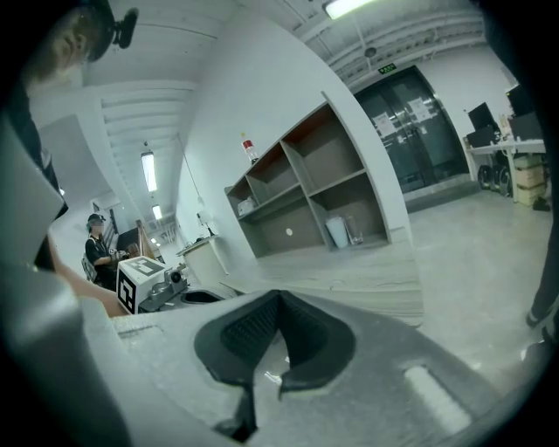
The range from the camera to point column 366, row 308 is 8.8 inches.
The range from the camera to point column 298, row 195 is 28.2 inches.
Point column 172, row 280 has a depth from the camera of 6.2 inches.
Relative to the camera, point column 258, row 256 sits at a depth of 39.7 inches.
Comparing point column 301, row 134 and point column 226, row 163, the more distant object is point column 226, row 163.
